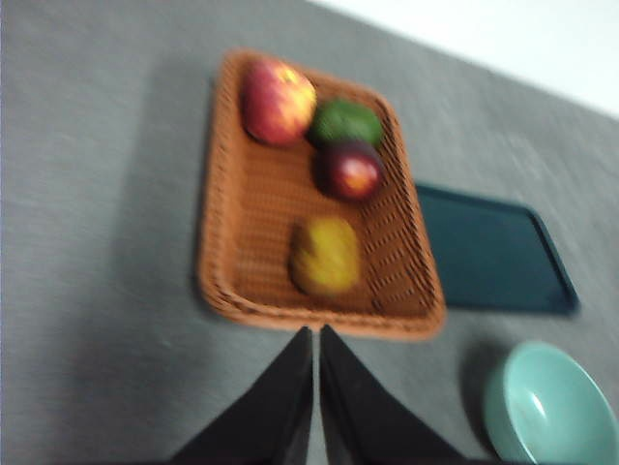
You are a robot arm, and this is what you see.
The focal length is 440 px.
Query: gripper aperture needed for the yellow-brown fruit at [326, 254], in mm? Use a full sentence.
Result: To fit around the yellow-brown fruit at [326, 254], the fingers should spread 57 millimetres.
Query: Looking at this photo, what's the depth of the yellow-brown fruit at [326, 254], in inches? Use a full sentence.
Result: From the viewpoint of this photo, the yellow-brown fruit at [326, 254] is 13.5 inches away.
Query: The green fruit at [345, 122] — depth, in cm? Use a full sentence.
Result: The range from the camera to the green fruit at [345, 122] is 44.4 centimetres.
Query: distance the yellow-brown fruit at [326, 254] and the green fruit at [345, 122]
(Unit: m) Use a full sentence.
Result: The straight-line distance between the yellow-brown fruit at [326, 254] and the green fruit at [345, 122] is 0.165 metres.
